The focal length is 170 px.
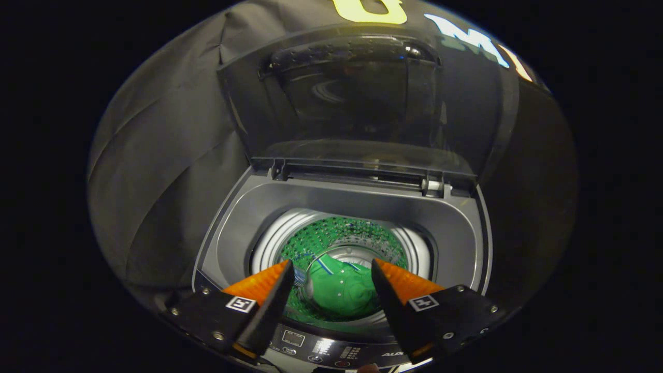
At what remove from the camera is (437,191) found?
189 mm

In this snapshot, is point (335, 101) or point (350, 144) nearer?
point (335, 101)

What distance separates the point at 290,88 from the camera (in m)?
0.15

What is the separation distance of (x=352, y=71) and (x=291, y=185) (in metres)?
0.19

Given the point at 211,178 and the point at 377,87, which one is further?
the point at 211,178

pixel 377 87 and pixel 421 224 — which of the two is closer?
pixel 377 87

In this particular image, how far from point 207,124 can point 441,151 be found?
67.1 cm

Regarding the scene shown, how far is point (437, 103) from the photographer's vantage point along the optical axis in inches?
5.06

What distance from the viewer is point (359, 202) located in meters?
0.23

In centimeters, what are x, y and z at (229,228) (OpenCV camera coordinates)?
(-14.9, 5.6, 19.9)

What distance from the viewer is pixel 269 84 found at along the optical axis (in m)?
0.15

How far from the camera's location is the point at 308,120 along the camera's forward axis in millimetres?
191

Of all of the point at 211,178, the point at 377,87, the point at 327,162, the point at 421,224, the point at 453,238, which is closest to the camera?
the point at 377,87

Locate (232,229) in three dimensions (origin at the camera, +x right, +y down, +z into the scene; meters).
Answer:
(-0.147, 0.059, 0.203)

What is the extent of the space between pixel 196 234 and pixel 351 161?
0.69 m

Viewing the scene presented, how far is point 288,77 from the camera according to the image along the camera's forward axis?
5.57 inches

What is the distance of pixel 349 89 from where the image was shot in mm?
147

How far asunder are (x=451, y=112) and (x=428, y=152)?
0.07m

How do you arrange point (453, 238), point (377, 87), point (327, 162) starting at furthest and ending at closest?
point (327, 162) → point (453, 238) → point (377, 87)

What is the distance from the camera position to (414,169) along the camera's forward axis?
0.20 metres

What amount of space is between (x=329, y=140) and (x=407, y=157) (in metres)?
0.10

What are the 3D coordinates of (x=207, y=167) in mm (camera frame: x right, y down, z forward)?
(-472, -109, 486)

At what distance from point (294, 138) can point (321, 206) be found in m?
0.12
